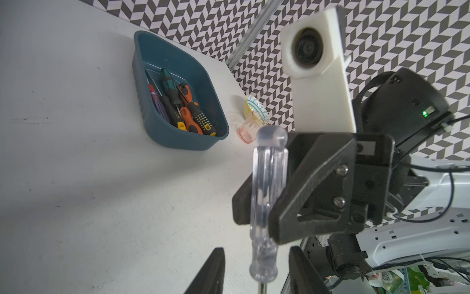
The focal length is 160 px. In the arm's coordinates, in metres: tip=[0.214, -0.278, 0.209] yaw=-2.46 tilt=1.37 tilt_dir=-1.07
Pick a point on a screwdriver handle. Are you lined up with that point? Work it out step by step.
Screwdriver handle: at (265, 173)
Spot straight below the gripper: (245, 247)
Offset right in the picture ≈ -0.015 m, ignoring height (the point only appears right of the landing spot because of the viewpoint)
Offset up in the picture ≈ 0.023 m
Picture right, in the arm's axes = (cos(yaw), sin(yaw)) = (cos(-2.46), sin(-2.46)) = (-0.777, -0.630)
Picture up, in the arm's axes = (-sin(yaw), cos(yaw)) = (0.630, -0.777)
Move = offset right * picture right + offset up * picture up = -0.015 * (-0.777, -0.630) + 0.023 * (0.630, -0.777) = (0.026, -0.008) m
New position = tip + move = (0.214, -0.278) + (0.026, -0.008) = (0.240, -0.286) m
Length of the move = sqrt(0.026^2 + (-0.008)^2) = 0.027 m
Lined up (within 0.02 m)? 0.027 >= 0.02, so no
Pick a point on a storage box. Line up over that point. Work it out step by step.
Storage box: at (158, 127)
Spot straight below the gripper: (245, 247)
Offset right in the picture ≈ -0.073 m
Offset up in the picture ≈ 0.205 m
Picture right, in the arm's axes = (cos(yaw), sin(yaw)) = (cos(-2.46), sin(-2.46)) = (-0.777, -0.630)
Picture up, in the arm's axes = (-sin(yaw), cos(yaw)) = (0.630, -0.777)
Move = offset right * picture right + offset up * picture up = -0.073 * (-0.777, -0.630) + 0.205 * (0.630, -0.777) = (0.186, -0.113) m
New position = tip + move = (0.214, -0.278) + (0.186, -0.113) = (0.400, -0.391) m
Length of the move = sqrt(0.186^2 + (-0.113)^2) = 0.218 m
Lined up before the move (within 0.02 m)? 0.218 >= 0.02, so no
